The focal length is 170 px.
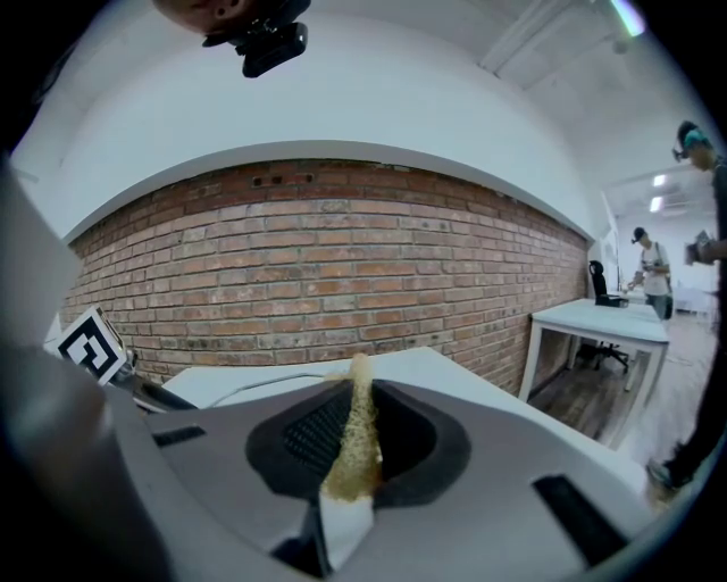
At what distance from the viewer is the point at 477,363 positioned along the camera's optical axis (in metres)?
0.755

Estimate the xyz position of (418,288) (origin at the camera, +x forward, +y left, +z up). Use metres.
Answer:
(0.655, -0.207, 0.023)

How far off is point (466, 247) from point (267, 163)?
2.930ft

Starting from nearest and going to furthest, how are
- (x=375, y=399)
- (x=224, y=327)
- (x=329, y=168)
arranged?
(x=375, y=399)
(x=224, y=327)
(x=329, y=168)

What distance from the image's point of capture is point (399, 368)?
42.5cm

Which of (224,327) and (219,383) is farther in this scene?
(224,327)

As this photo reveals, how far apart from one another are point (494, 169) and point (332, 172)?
71.3 cm

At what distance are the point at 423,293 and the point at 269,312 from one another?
57.2 cm

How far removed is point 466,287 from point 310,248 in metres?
0.669

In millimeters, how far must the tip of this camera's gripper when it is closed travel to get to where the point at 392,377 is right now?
320

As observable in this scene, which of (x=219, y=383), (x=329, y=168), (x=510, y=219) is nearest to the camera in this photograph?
(x=219, y=383)

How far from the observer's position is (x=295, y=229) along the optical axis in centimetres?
54.6

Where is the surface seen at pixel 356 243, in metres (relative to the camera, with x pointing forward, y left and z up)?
(0.594, 0.034, 0.178)

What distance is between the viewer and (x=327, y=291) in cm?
58.2

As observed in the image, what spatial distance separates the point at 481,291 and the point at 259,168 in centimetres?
107.7

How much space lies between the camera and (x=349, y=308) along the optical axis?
1.970ft

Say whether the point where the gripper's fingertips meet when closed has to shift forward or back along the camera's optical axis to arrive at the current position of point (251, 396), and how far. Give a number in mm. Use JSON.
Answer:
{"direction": "forward", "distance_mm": 200}

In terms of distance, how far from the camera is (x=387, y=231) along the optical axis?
0.616 m

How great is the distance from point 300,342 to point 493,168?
108.6 centimetres

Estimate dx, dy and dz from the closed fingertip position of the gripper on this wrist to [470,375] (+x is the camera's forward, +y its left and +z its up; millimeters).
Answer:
(243, -257, -141)

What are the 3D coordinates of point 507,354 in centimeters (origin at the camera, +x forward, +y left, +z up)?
(81.1, -83.2, -35.3)

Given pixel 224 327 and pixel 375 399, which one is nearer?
pixel 375 399

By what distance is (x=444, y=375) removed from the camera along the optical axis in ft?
1.210

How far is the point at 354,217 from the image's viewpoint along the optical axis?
58.8 centimetres

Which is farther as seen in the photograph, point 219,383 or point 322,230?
point 322,230

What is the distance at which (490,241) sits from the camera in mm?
733

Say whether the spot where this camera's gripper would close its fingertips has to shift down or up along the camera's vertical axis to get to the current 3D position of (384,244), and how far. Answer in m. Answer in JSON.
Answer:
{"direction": "up", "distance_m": 0.234}
